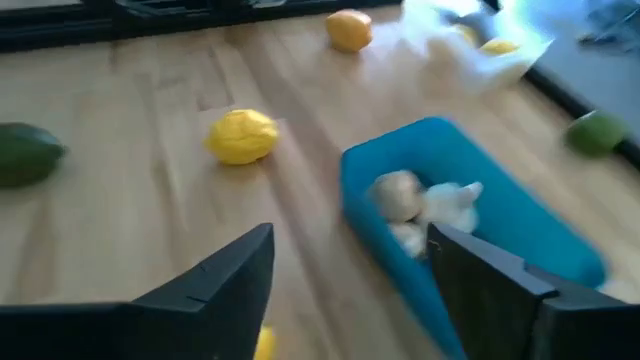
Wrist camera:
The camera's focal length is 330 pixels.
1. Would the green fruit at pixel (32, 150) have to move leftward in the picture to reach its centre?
no
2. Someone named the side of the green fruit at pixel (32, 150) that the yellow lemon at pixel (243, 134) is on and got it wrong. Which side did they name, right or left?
left
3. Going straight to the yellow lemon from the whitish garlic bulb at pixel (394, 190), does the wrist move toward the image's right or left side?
left
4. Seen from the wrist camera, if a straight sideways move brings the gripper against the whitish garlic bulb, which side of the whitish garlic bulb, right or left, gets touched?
left
